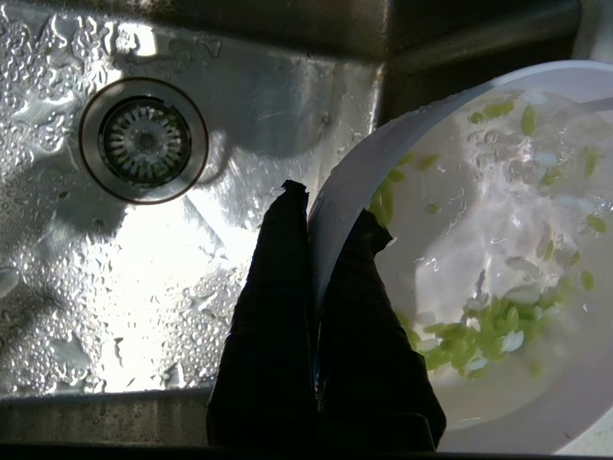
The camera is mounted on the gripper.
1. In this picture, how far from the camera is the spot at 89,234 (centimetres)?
It's roughly 39.2 centimetres from the lens.
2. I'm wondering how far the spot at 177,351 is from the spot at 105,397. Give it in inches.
approx 3.5 inches
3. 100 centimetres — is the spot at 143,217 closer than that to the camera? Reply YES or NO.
YES
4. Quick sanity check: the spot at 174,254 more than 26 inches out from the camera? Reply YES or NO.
NO
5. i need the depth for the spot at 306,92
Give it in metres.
About 0.444 metres from the camera.
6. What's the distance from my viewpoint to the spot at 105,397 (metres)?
Close to 0.425 metres.
